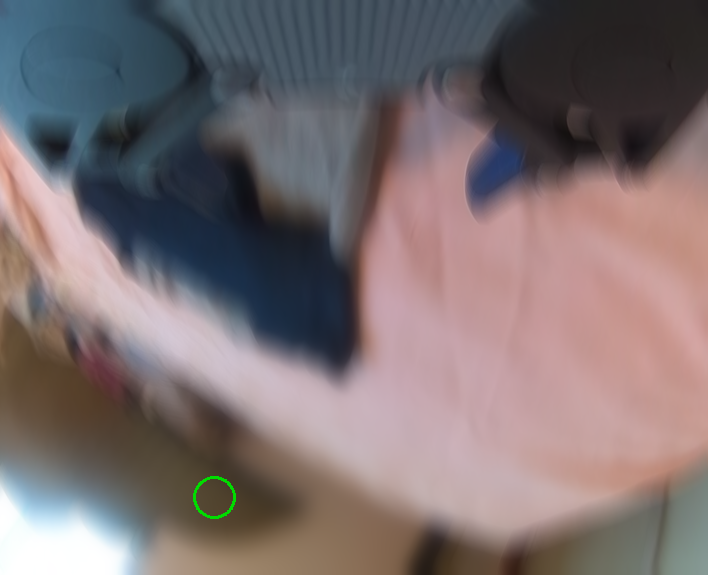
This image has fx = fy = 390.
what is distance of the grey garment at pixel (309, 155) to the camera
0.222 m
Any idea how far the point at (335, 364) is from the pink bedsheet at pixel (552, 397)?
0.181 m
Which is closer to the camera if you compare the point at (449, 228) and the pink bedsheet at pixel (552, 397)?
The point at (449, 228)
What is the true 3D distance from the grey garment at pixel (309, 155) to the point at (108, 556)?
1.564 m
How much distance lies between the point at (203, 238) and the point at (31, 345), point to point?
2.003 m
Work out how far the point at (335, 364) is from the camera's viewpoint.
0.336 m
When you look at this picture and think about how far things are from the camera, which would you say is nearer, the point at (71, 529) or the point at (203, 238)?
The point at (203, 238)
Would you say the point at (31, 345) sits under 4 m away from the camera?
Yes
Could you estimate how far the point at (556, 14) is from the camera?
0.041 m
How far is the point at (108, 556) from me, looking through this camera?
0.975 m
